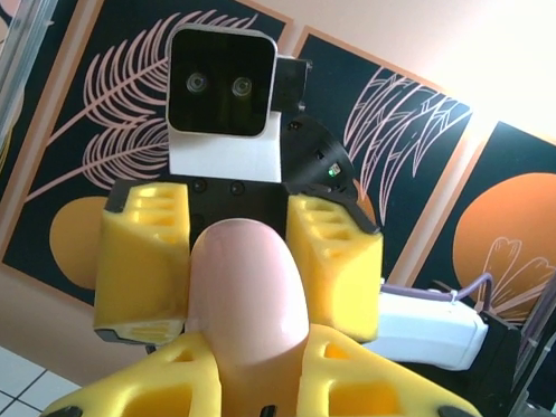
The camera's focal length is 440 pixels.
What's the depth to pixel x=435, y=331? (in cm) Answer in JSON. {"result_cm": 38.0}
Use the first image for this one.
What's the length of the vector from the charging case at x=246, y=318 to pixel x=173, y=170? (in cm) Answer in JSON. {"result_cm": 12.9}
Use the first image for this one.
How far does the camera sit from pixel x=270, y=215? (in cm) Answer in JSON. {"result_cm": 18.6}
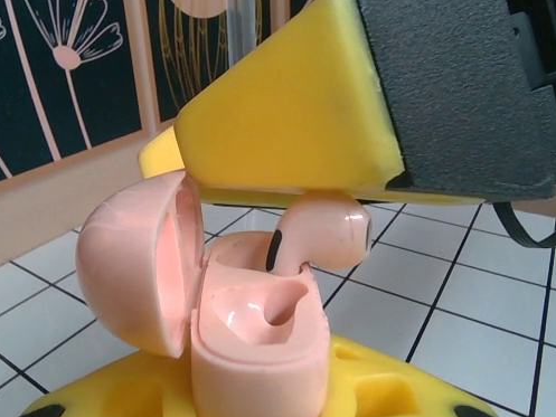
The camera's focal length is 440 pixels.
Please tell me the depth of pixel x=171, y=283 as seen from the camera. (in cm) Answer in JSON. {"result_cm": 7.6}
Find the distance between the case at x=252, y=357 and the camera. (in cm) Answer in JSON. {"result_cm": 6.4}
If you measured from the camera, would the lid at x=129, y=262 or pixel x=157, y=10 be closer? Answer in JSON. {"result": "lid at x=129, y=262"}
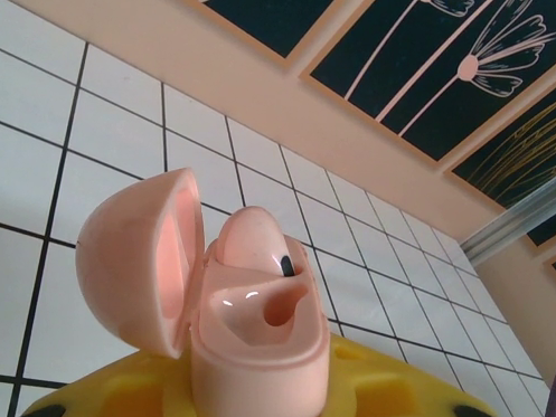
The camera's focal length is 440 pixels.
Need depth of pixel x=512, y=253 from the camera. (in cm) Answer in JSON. {"result_cm": 92.5}
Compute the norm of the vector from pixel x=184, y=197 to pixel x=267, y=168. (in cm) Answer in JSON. {"result_cm": 51.5}
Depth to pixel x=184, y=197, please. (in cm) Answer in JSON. {"result_cm": 8.1}
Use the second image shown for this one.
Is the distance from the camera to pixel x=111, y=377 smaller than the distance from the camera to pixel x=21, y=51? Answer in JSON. {"result": true}
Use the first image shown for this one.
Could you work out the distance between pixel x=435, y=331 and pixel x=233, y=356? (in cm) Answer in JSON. {"result_cm": 33.9}
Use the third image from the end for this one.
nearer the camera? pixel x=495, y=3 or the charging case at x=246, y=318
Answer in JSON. {"result": "charging case at x=246, y=318"}
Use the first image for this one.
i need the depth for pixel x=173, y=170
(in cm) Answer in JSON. {"result_cm": 19.9}
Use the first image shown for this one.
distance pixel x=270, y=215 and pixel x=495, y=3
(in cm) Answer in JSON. {"result_cm": 76.3}
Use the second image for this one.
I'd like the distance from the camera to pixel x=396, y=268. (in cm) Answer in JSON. {"result_cm": 55.8}
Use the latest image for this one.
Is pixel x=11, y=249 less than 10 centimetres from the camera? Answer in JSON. {"result": false}
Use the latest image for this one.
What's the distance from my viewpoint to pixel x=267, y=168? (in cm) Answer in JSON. {"result_cm": 59.4}
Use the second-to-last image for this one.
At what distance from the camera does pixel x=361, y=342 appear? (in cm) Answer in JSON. {"result_cm": 44.6}
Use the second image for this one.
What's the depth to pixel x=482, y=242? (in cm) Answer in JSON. {"result_cm": 61.4}
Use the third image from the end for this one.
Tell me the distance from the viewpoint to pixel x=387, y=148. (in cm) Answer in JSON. {"result_cm": 78.0}
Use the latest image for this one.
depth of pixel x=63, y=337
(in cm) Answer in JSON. {"result_cm": 26.1}
